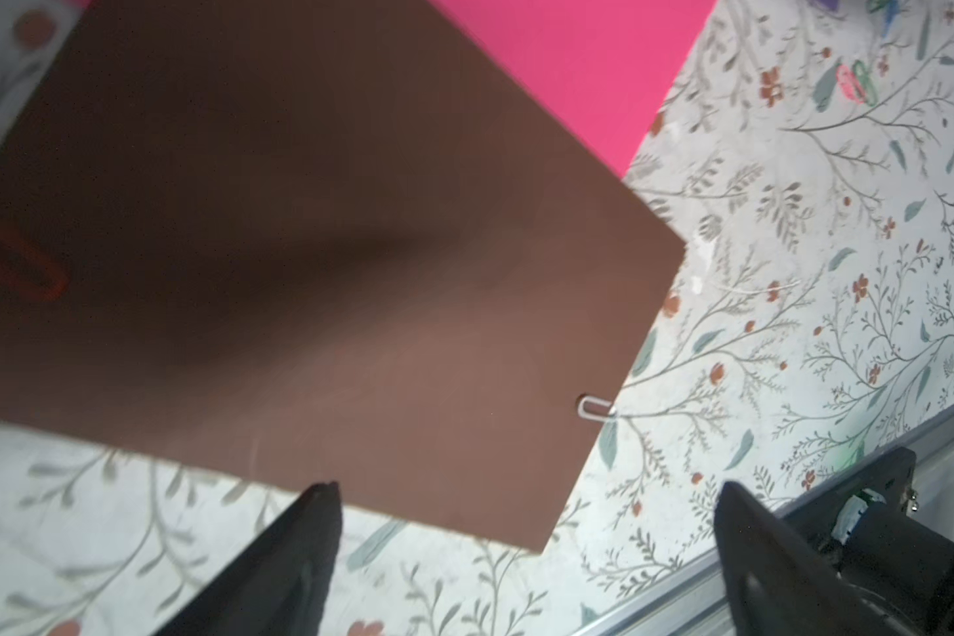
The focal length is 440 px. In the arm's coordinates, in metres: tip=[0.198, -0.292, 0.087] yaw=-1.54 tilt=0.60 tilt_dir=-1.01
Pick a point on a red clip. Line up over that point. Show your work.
Red clip: pixel (26, 256)
Spot straight below the gripper: (418, 370)
Offset right in the image ≈ -0.093 m
Offset up in the image ≈ 0.048 m
Image right, in the arm's axes = (cos(yaw), sin(yaw)) = (cos(-1.54), sin(-1.54)) = (0.031, -1.000)
Image up, in the arm's axes = (-sin(yaw), cos(yaw)) = (1.000, 0.031)
Move = offset right × image right + offset up × image up = -0.093 × (0.031, -1.000) + 0.048 × (1.000, 0.031) = (0.045, 0.094) m
Target = tip + move = (0.198, -0.292) + (0.045, 0.094) = (0.243, -0.198) m
Distance to move = √(0.045² + 0.094²) = 0.104 m
Lined up to begin with (within 0.02 m)? 0.104 ≥ 0.02, so no
